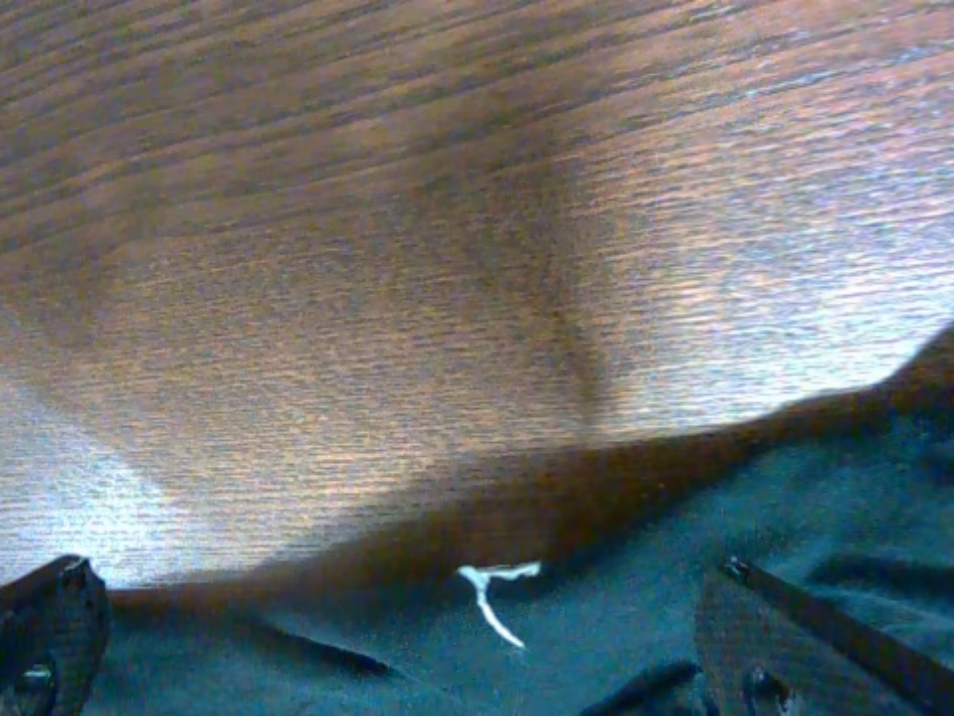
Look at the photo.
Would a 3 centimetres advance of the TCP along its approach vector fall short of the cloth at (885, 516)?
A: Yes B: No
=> B: No
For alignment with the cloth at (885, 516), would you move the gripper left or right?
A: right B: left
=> A: right
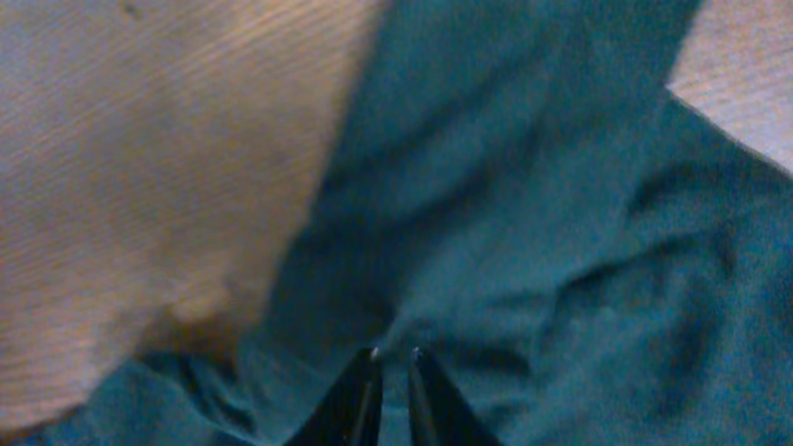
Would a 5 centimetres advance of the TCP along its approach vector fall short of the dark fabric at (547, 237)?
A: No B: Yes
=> A: No
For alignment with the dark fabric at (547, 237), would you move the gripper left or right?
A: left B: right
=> B: right
